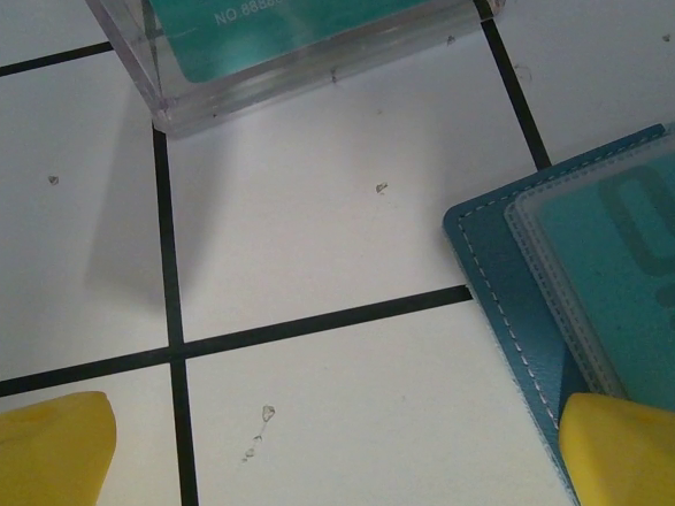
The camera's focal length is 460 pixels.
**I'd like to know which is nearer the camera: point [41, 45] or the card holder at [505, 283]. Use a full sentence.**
Point [41, 45] and the card holder at [505, 283] differ in depth, and the closer of them is the card holder at [505, 283].

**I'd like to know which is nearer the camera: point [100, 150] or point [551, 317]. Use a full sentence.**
Point [100, 150] and point [551, 317] differ in depth, and the closer of them is point [551, 317].

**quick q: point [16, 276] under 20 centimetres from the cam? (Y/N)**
Y

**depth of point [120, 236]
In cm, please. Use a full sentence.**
From where the picture was taken, point [120, 236] is about 12.1 centimetres away.

